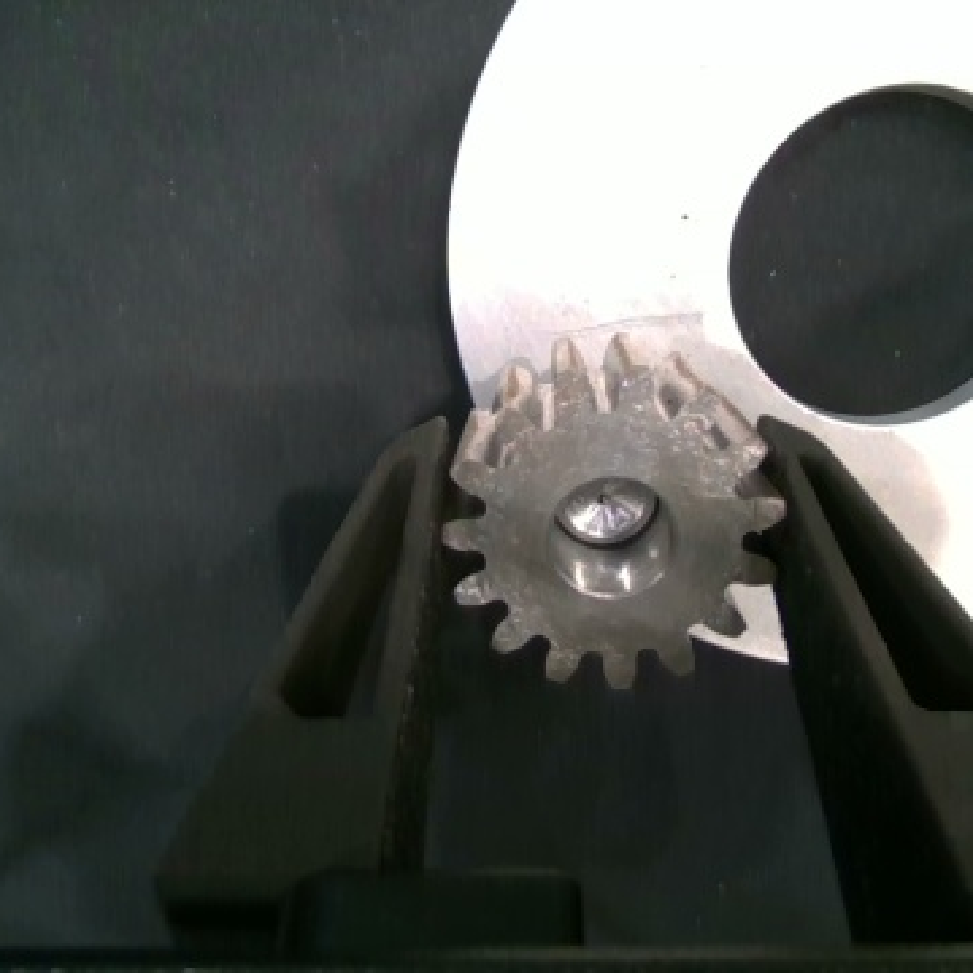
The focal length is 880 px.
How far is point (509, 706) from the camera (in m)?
0.167
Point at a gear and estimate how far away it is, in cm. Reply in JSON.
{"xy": [609, 458], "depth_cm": 10.4}
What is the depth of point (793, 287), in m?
0.142
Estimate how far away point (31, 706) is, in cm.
17.6
